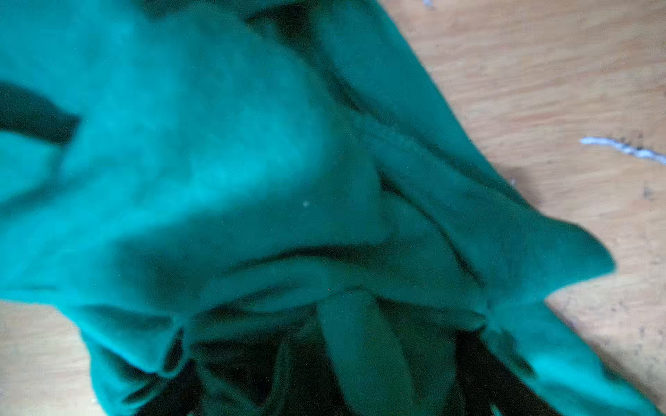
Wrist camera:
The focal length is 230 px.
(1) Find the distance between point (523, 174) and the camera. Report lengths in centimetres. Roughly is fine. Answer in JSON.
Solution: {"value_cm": 9}
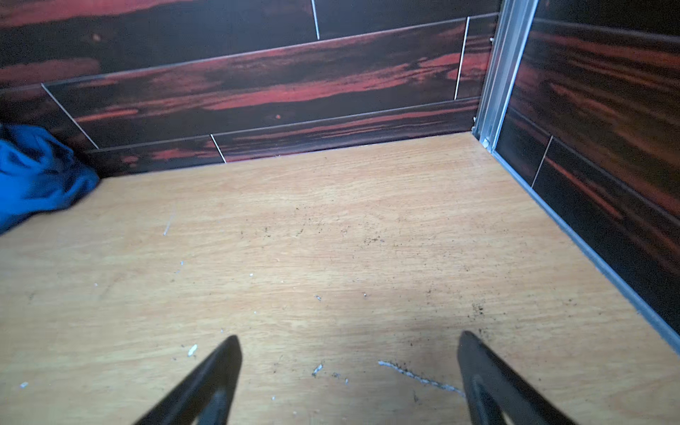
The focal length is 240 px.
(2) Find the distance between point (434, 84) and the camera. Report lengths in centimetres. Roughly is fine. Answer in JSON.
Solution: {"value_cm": 40}
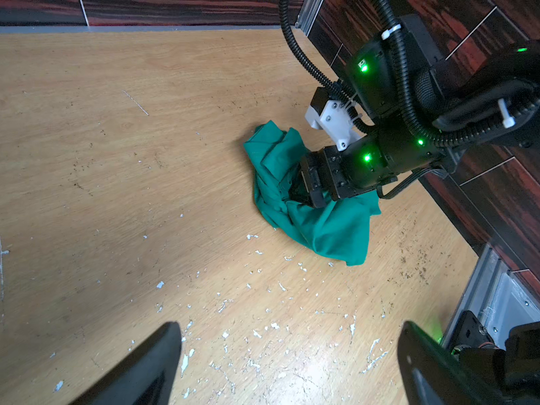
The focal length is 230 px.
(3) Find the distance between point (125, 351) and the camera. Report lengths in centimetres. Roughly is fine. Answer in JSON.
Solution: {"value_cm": 23}
